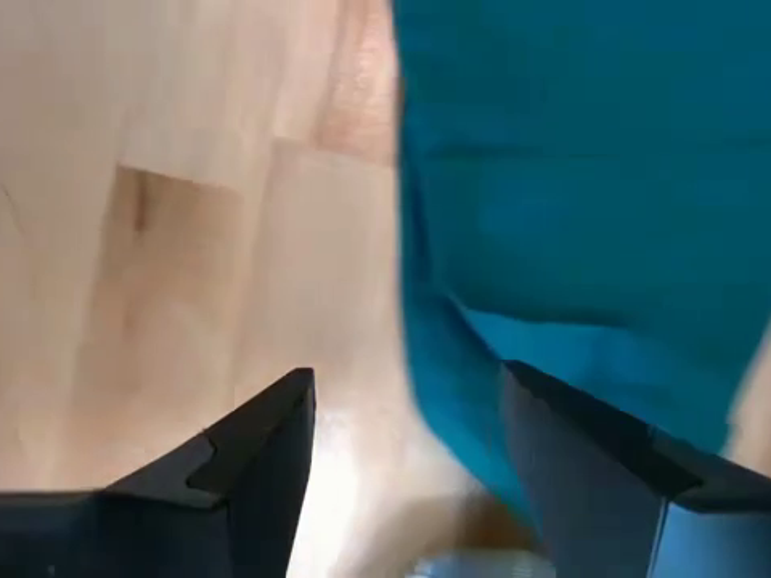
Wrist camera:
If the gripper moves 2.7 in in the direction it points, is it still short of the teal cloth @ column 622, row 122, or not? (Y/N)
Y.

hmm, the teal cloth @ column 622, row 122... left of my hand or right? Tell me briefly.
Should be right.

